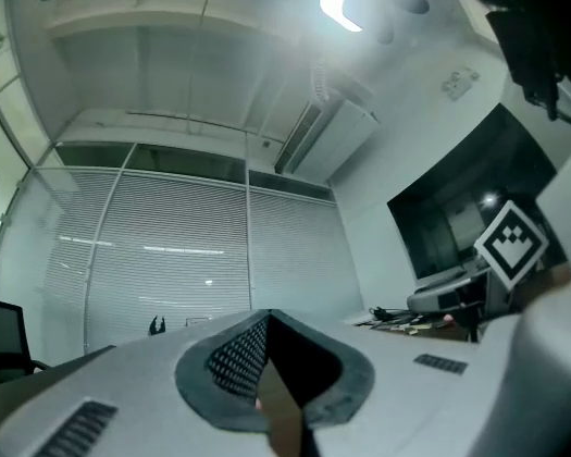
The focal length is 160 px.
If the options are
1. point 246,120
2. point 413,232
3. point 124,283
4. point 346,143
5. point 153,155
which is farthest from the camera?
point 246,120

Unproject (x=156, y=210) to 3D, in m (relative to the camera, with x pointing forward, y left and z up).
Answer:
(1.144, 1.093, 0.154)

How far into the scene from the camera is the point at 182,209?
1.269 meters

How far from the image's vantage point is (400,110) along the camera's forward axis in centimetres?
146.7

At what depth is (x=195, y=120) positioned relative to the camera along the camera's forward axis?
5.828ft

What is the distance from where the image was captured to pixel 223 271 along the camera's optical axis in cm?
124.0

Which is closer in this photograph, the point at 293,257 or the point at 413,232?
the point at 413,232

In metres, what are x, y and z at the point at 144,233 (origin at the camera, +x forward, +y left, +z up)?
(1.028, 1.113, -0.041)

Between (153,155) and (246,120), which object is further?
(246,120)

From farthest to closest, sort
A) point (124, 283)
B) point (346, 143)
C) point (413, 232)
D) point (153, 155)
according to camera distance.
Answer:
point (346, 143) > point (153, 155) > point (413, 232) > point (124, 283)

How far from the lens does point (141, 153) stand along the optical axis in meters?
1.267

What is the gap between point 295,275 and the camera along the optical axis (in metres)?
1.527

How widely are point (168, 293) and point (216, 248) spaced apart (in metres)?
0.519

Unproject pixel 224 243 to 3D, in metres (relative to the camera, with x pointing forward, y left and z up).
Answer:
(1.342, 0.520, -0.128)

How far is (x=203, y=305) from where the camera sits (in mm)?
1062

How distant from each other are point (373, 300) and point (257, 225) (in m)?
1.493

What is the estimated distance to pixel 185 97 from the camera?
1504 millimetres

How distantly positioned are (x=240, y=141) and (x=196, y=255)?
5.278 feet

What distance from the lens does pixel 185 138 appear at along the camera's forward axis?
5.215 feet

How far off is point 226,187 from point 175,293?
109.6 centimetres

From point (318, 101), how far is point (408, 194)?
1.106 meters

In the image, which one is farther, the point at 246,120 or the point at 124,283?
the point at 246,120

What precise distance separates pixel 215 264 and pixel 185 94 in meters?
2.102
